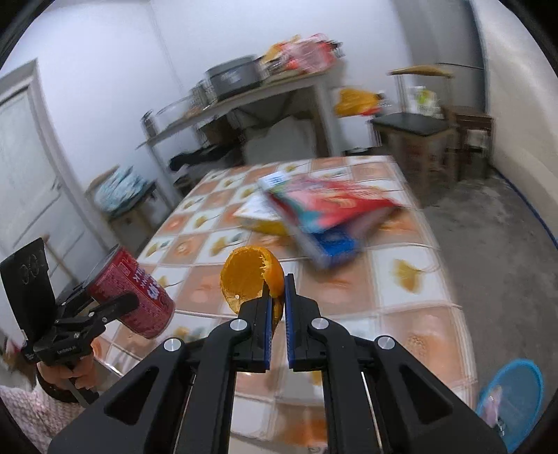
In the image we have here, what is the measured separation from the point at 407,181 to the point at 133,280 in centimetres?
142.0

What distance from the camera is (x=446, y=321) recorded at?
0.16 metres

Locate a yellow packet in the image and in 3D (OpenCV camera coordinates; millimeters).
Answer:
(262, 217), at (-27, -24, 367)

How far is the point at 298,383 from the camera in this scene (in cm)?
17.0

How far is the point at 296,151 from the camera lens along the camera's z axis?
1.48 metres

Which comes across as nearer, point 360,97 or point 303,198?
point 303,198

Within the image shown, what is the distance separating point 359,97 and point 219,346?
6.979ft

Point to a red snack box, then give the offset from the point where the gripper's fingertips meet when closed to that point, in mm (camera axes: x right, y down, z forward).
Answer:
[331,209], offset (63, -62, 118)

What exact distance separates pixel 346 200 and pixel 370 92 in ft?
6.74

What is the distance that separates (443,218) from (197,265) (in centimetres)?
108.9

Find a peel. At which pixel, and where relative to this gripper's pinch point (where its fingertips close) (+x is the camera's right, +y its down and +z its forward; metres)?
(249, 279), offset (-0.018, -0.006, 0.002)

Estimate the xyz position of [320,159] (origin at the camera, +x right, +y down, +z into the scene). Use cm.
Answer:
(11.8, -19.7, 56.6)

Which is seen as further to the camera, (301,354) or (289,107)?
(289,107)

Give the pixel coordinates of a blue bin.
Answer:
(513, 394)

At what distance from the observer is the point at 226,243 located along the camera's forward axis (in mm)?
394

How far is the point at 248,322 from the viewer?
81 mm

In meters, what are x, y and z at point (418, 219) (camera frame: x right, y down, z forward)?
(0.232, -0.019, 0.298)

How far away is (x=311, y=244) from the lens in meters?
0.26

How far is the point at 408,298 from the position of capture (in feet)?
0.64

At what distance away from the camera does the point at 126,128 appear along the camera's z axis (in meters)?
1.42
